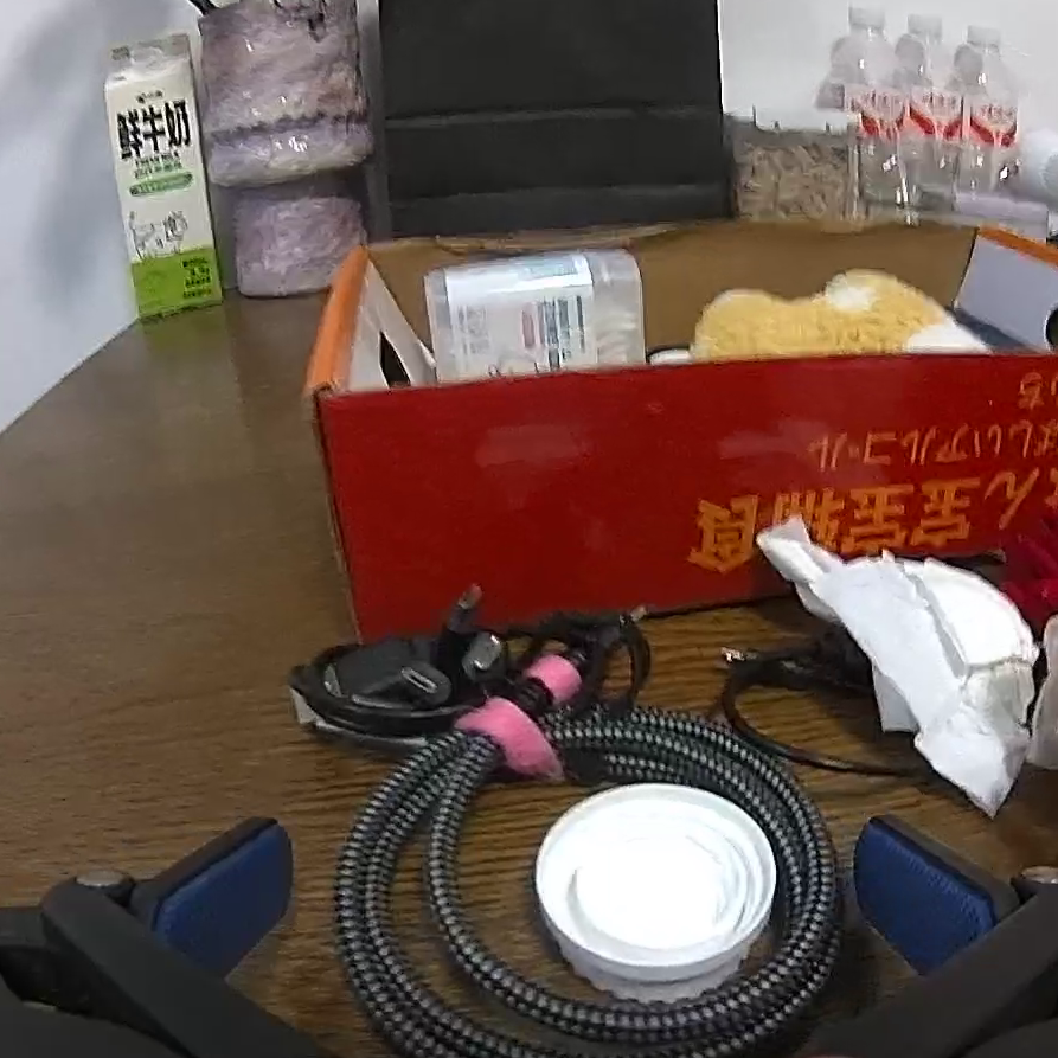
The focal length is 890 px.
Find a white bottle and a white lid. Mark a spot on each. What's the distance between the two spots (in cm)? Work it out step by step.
White bottle: pixel (536, 312), depth ~ 33.1 cm
White lid: pixel (656, 886), depth ~ 14.5 cm
Offset across the image ~ 16.4 cm
Depth offset = 33.1 - 14.5 = 18.6 cm
Straight-line distance = sqrt(offset across the image**2 + depth offset**2) = sqrt(16.4**2 + 18.6**2) = 24.8 cm
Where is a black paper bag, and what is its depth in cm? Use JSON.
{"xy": [547, 51], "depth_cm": 56.5}
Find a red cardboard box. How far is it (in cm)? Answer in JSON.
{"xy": [583, 501], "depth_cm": 21.3}
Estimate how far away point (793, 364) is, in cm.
20.1
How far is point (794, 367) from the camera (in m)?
0.201
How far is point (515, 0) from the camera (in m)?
0.544
